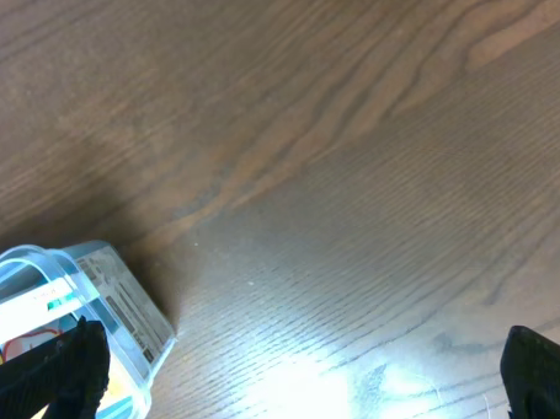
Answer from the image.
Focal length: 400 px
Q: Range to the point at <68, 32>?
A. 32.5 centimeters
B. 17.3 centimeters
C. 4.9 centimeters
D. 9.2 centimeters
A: A
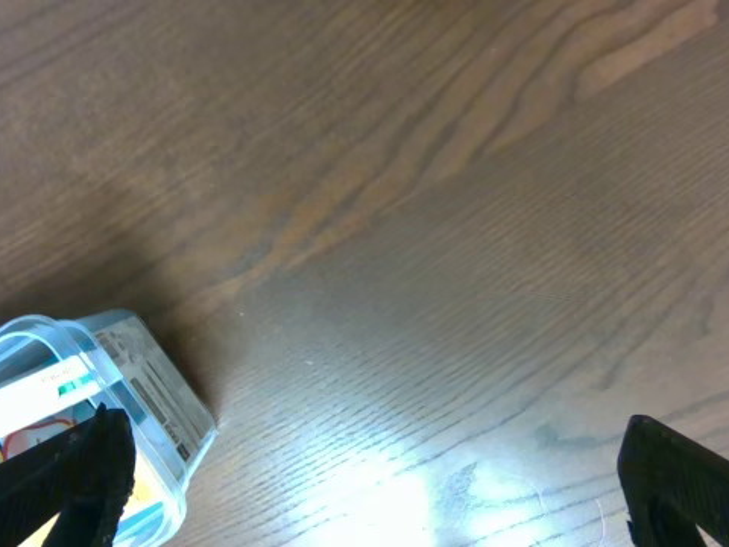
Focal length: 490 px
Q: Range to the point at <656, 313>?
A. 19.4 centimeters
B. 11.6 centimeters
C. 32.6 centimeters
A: C
